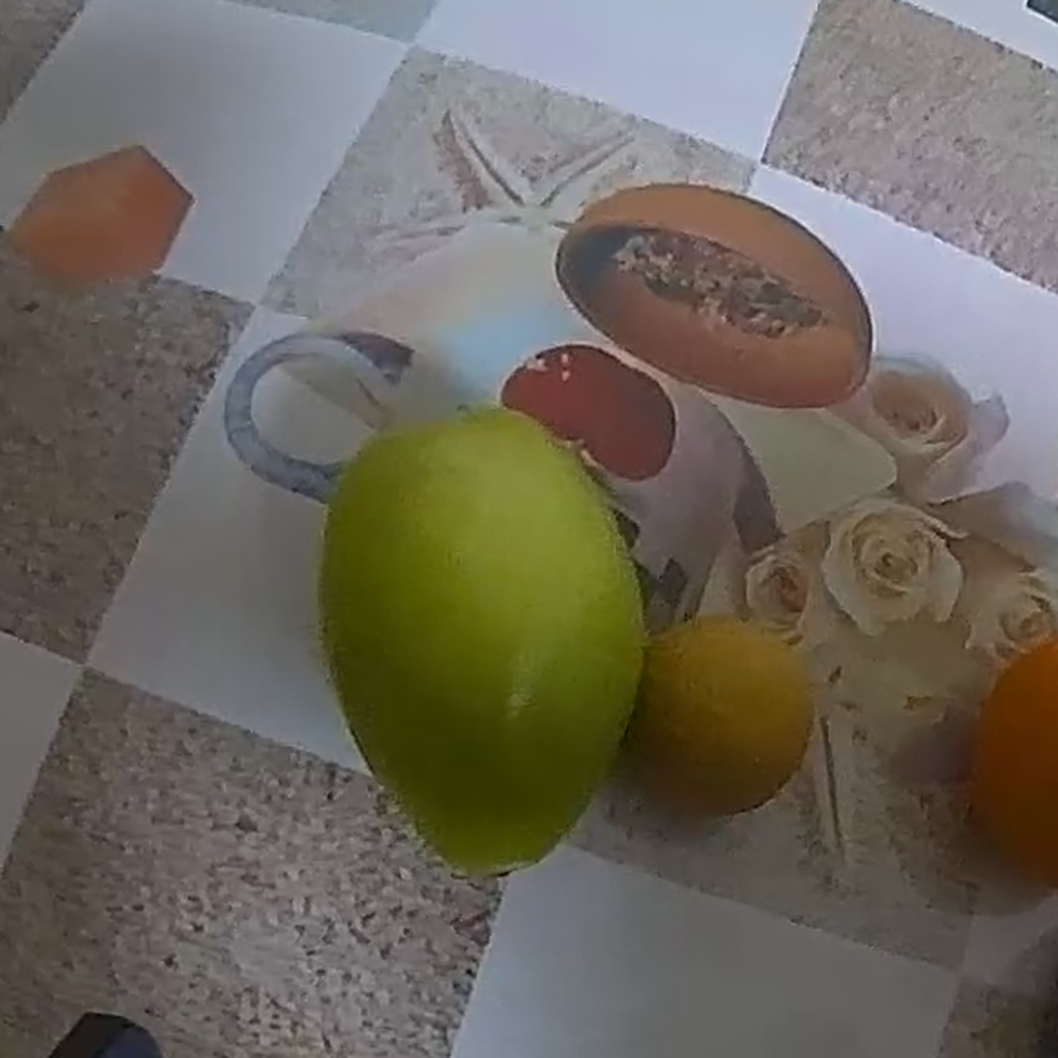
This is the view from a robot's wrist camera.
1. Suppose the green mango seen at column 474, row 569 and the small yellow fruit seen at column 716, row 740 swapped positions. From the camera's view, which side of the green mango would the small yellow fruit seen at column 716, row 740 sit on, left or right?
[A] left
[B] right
A
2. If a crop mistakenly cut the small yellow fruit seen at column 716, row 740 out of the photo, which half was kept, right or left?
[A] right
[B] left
B
